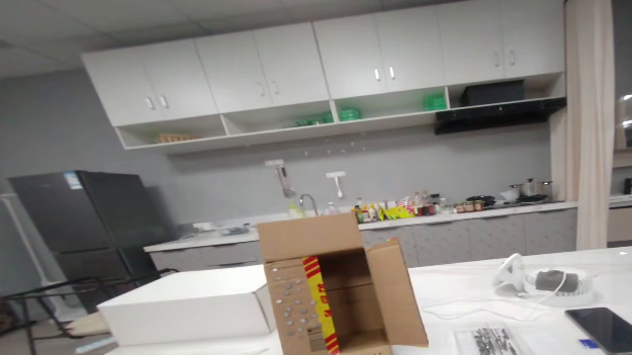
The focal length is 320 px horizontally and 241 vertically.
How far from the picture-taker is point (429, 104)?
8.250 feet

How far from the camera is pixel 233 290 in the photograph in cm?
67.9

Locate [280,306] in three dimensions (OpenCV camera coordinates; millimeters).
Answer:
(-59, 245, 453)

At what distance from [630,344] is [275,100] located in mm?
2706

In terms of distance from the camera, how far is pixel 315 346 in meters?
0.419

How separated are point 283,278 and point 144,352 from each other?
0.495 metres

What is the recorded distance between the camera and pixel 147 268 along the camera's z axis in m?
3.149

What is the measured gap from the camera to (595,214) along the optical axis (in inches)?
67.42

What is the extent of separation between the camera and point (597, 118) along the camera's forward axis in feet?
5.740

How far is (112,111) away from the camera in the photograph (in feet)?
10.416

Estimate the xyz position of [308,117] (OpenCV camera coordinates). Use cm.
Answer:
(-2.0, -59.7, 297.2)

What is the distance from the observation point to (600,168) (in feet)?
5.709

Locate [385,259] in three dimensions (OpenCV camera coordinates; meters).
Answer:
(0.089, 0.146, 0.423)

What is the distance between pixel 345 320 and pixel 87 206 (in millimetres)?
3120

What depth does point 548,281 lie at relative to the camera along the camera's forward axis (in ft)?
1.620
